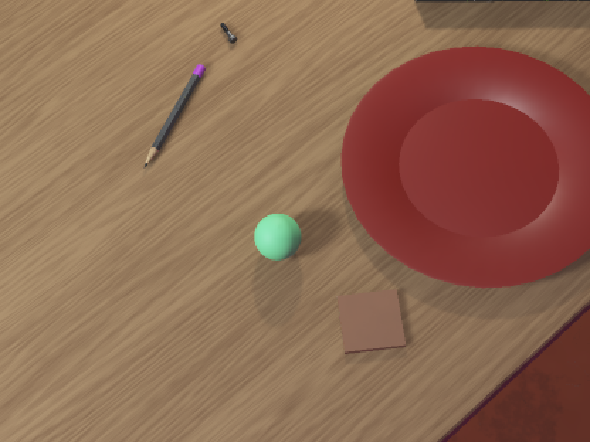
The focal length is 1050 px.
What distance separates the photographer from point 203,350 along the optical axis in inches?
36.61

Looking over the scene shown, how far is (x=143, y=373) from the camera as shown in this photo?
0.922m

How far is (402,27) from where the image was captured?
1080 mm

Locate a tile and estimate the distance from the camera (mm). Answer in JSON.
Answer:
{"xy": [370, 322], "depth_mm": 930}

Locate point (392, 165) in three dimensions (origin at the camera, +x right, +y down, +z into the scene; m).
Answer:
(0.092, -0.053, 1.001)

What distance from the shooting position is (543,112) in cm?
101.9

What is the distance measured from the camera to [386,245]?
95.4 cm

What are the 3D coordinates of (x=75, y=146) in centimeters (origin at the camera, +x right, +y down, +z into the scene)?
(-21.5, -7.3, 103.1)

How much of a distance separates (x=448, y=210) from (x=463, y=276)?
0.240 feet

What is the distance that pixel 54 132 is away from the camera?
1.039 metres

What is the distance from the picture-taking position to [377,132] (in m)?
1.012

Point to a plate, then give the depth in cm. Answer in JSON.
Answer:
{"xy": [481, 167], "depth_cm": 99.8}

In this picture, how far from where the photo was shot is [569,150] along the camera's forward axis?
99.9cm

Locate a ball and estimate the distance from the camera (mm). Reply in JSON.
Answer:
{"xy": [277, 237], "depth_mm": 933}
